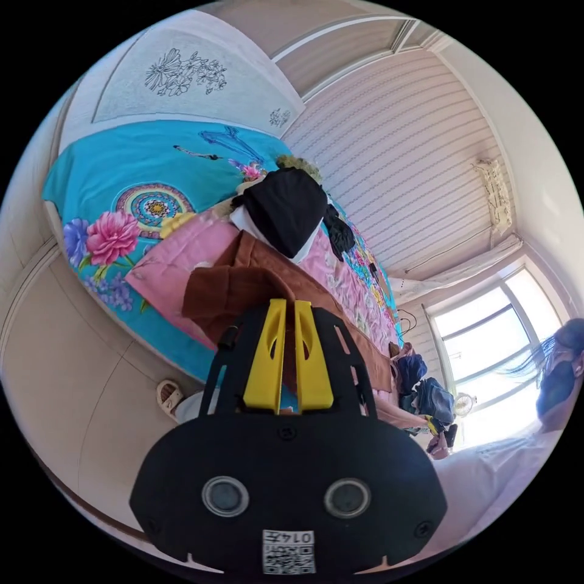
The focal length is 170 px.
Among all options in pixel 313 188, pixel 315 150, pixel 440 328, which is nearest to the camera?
pixel 313 188

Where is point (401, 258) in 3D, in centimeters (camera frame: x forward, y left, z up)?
(221.0, -159.5, 59.4)

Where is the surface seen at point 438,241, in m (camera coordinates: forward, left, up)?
(1.846, -2.082, 0.809)

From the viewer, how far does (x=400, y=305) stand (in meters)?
2.440

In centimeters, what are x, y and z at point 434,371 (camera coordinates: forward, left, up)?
(157.2, -174.6, -90.6)

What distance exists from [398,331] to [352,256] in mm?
925

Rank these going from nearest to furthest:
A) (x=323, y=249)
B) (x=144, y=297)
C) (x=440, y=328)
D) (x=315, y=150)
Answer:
(x=144, y=297) < (x=323, y=249) < (x=315, y=150) < (x=440, y=328)

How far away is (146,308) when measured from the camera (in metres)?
0.258

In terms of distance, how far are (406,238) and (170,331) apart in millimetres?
2645

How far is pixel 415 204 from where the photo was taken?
1.640 metres

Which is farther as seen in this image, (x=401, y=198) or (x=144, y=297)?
(x=401, y=198)

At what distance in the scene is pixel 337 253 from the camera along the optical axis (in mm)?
996

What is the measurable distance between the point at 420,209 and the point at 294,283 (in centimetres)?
226.8

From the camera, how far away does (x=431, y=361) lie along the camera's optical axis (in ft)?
5.503

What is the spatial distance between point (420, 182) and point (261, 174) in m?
1.975

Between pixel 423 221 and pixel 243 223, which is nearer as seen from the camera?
pixel 243 223

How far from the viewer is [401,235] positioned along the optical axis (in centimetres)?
198.2

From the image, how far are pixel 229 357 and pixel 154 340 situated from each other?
325mm

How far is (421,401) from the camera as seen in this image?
0.787 m

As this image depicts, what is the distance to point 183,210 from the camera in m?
0.354

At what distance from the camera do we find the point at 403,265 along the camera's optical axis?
7.471 feet

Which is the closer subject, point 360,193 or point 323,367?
point 323,367

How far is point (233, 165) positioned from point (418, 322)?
2.778 meters
